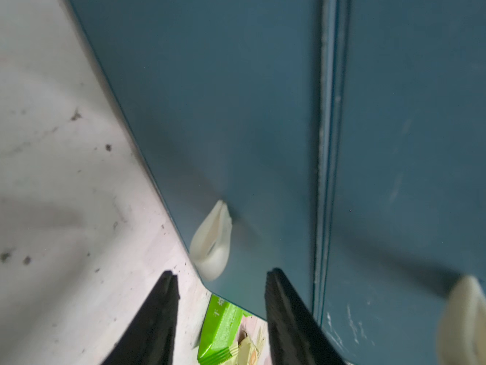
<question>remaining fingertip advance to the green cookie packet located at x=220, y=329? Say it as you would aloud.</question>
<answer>four centimetres</answer>
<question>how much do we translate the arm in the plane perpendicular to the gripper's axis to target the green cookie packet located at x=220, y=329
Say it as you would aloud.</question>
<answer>zero centimetres to the left, eleven centimetres down</answer>
